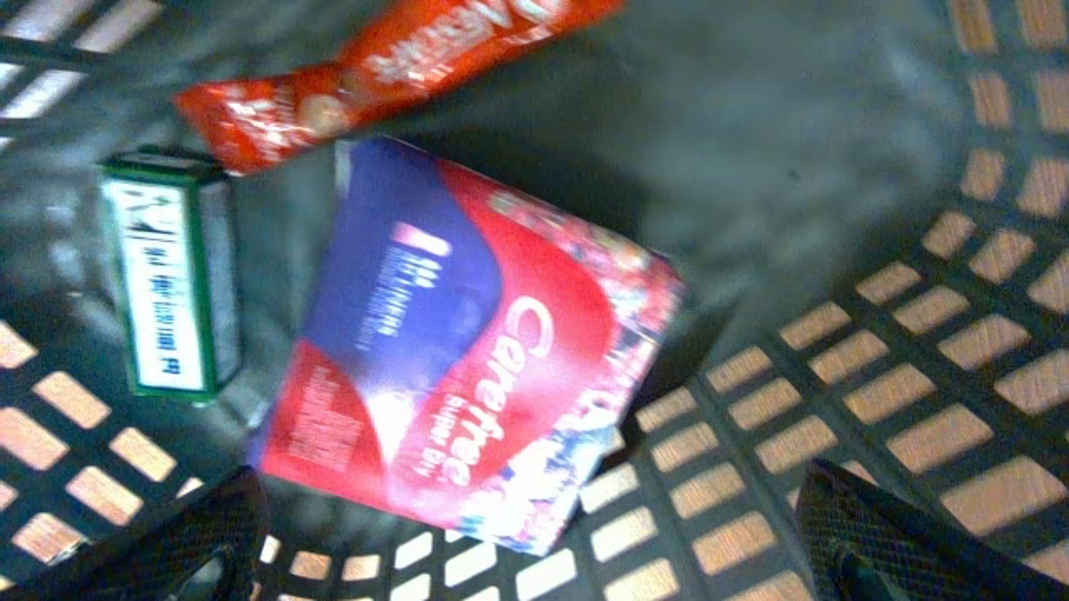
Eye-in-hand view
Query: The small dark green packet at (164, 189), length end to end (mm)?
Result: 97 mm
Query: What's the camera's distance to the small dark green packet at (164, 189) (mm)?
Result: 189 mm
